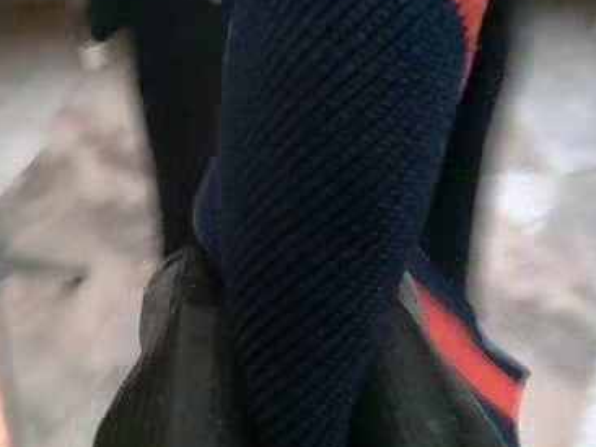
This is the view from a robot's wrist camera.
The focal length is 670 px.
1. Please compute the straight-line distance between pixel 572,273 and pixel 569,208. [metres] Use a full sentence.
In the real scene, pixel 572,273 and pixel 569,208 are separated by 0.138 metres, point to point.
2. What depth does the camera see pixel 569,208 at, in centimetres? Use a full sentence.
The range from the camera to pixel 569,208 is 110.5 centimetres.
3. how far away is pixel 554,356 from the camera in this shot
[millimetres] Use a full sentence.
The z-distance from the camera to pixel 554,356 is 918 millimetres.
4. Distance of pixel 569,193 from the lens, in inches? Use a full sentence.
From the lens, pixel 569,193 is about 44.4 inches away.
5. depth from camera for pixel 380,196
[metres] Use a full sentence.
From the lens, pixel 380,196 is about 0.056 metres away.
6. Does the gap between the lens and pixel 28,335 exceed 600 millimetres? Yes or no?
yes
